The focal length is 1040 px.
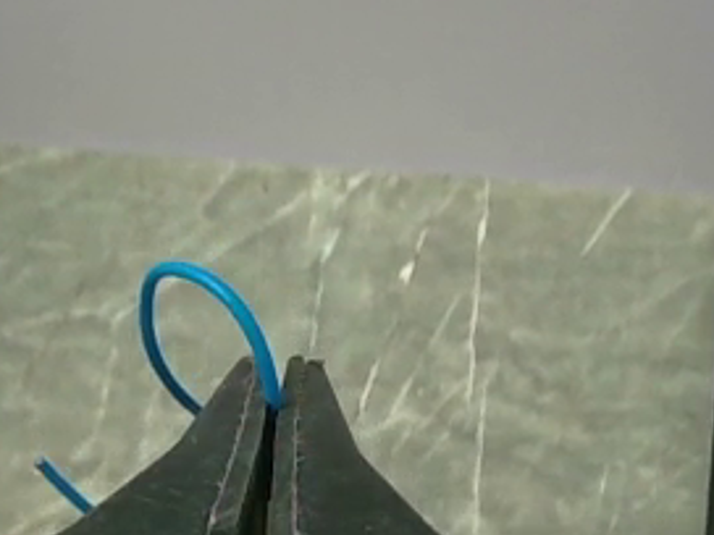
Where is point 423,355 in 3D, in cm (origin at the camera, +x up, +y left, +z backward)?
(-5.1, -3.9, -61.0)

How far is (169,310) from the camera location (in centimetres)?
67.2

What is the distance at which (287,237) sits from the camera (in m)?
0.699

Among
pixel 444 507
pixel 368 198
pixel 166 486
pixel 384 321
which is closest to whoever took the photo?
pixel 166 486

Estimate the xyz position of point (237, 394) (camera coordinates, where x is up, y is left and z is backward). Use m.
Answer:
(-0.016, 0.015, -0.128)

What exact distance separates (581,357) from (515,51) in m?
0.186

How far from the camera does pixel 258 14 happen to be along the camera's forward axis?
2.166 ft

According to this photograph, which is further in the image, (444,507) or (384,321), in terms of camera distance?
(384,321)

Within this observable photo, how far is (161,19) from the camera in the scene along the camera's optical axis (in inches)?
27.19

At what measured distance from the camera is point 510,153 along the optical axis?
2.232 feet

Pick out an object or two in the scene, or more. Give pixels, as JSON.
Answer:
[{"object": "blue cable", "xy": [242, 318]}]

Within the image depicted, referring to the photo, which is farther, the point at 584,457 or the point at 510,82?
the point at 510,82

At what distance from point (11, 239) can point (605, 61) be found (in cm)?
43.6

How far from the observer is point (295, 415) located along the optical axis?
4.68 inches

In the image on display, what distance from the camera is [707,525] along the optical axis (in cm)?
49.0

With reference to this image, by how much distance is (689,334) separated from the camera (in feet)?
1.923

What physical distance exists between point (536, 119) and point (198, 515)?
0.589 metres

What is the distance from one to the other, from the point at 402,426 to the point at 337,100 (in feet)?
0.771
